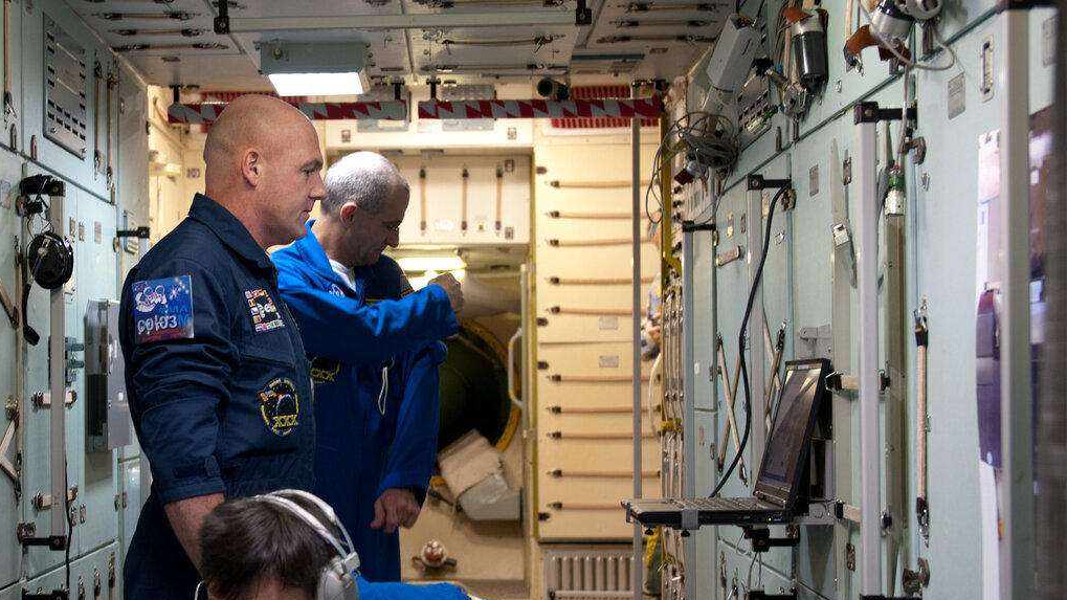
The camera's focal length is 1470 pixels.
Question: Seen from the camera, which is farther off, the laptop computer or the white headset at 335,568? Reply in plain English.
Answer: In this photo, of the laptop computer and the white headset at 335,568, the more distant one is the laptop computer.

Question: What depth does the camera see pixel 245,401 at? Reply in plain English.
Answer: Seen from the camera, pixel 245,401 lies at a depth of 2.22 metres.

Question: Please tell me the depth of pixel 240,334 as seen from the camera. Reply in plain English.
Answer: Seen from the camera, pixel 240,334 lies at a depth of 2.23 metres.

